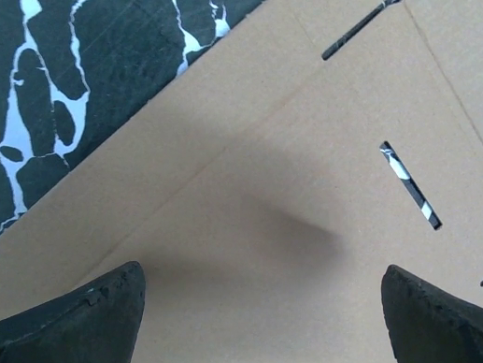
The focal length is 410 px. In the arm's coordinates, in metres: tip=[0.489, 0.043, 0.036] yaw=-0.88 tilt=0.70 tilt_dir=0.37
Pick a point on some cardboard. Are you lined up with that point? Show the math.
Cardboard: at (238, 191)
Spot straight below the gripper: (252, 255)
Offset right in the image ~ -0.005 m
Offset up in the image ~ 0.026 m
Image right, in the arm's axes = (cos(yaw), sin(yaw)) = (cos(-0.88), sin(-0.88)) = (0.637, -0.771)
Image up, in the arm's axes = (-sin(yaw), cos(yaw)) = (0.771, 0.637)
Move = offset right * image right + offset up * image up = -0.005 * (0.637, -0.771) + 0.026 * (0.771, 0.637) = (0.017, 0.020) m
New position = tip + move = (0.489, 0.043) + (0.017, 0.020) = (0.506, 0.063) m
Distance to move = sqrt(0.017**2 + 0.020**2) = 0.026 m
Lined up (within 0.02 m)? 0.026 >= 0.02, so no
